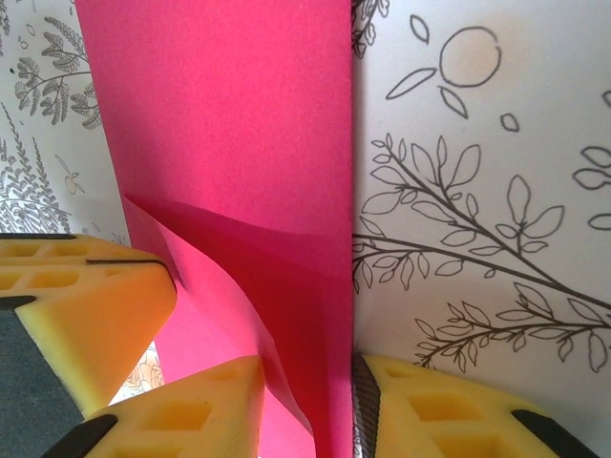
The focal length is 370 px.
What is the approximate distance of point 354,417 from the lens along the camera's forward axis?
9.6cm

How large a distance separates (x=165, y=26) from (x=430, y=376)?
0.329ft

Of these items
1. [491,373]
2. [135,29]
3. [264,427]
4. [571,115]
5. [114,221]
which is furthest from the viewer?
[114,221]

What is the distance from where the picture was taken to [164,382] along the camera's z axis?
16.3 cm

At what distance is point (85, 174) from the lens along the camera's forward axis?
0.145m

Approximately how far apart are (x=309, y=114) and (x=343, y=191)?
17 millimetres

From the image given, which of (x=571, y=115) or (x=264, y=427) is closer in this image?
(x=571, y=115)

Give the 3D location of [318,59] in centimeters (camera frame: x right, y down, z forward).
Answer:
(0.2, -3.2, 7.0)

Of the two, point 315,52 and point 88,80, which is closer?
point 315,52

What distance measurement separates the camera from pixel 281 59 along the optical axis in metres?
0.074

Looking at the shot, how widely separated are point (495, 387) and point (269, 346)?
0.054 meters

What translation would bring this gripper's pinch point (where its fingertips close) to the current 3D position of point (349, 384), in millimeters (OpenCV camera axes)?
(9, 3, 0)

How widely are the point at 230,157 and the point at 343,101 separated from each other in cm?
3.3

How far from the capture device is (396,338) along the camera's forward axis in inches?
3.27

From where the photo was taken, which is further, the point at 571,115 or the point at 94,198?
the point at 94,198

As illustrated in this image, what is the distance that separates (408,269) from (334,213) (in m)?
0.019

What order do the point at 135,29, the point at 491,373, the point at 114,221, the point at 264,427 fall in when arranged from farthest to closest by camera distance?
the point at 114,221 → the point at 264,427 → the point at 135,29 → the point at 491,373

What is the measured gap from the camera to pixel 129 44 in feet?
0.330

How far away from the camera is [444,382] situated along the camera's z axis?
0.073 meters

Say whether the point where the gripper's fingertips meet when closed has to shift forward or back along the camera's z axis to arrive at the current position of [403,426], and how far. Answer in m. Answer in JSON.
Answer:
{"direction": "back", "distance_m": 0.034}

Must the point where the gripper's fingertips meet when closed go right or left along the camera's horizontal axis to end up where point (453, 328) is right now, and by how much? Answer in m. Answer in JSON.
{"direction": "right", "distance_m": 0.028}

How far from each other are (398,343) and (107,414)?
0.058 m

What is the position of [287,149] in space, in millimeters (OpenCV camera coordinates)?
(-4, -17, 81)

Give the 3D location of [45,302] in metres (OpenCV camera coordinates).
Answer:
(-0.059, 0.017, 0.083)

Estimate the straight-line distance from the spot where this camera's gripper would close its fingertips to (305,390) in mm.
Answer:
11

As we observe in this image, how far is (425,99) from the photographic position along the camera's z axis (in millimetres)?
63

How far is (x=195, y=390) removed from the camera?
0.071m
